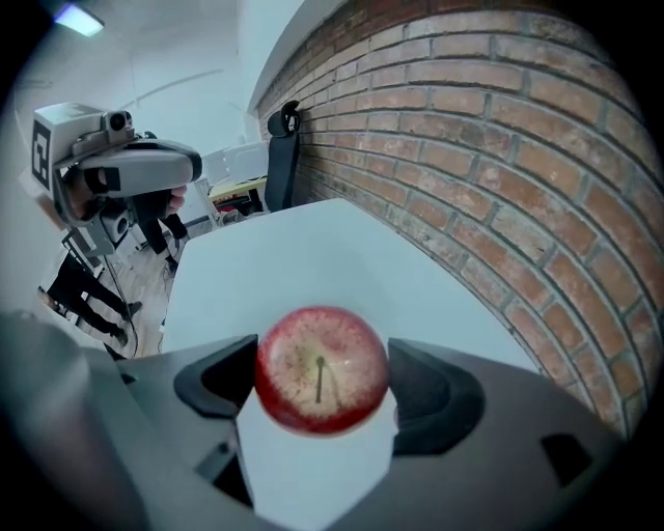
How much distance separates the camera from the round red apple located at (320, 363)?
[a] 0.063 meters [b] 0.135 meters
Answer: a
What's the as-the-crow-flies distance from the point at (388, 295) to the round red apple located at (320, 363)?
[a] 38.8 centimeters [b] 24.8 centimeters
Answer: b
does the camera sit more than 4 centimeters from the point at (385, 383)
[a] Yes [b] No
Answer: a
